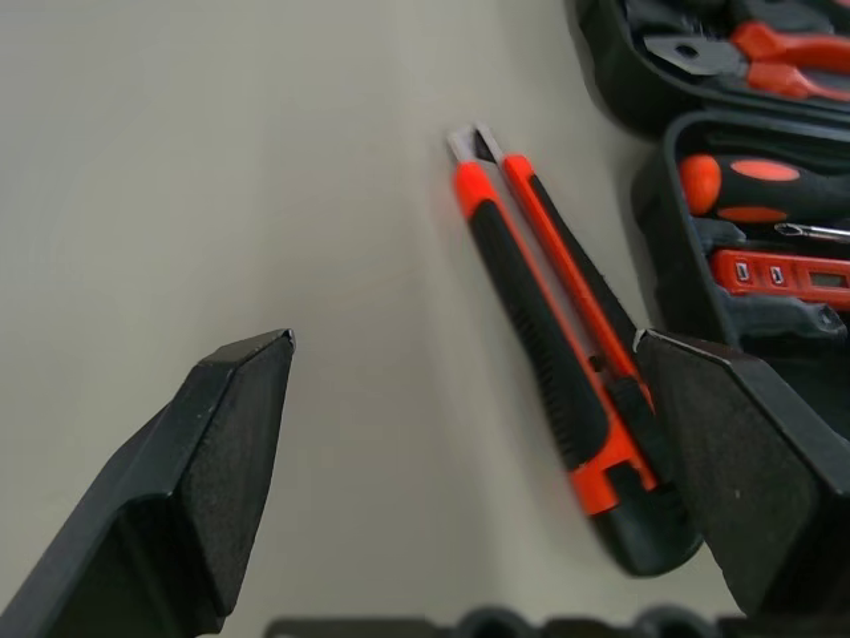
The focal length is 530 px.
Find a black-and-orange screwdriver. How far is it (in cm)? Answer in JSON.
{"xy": [741, 189], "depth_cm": 19.0}
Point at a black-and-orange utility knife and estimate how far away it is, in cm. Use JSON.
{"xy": [608, 439], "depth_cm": 14.9}
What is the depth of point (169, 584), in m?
0.061
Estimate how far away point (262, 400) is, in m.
0.085
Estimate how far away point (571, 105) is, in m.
0.216
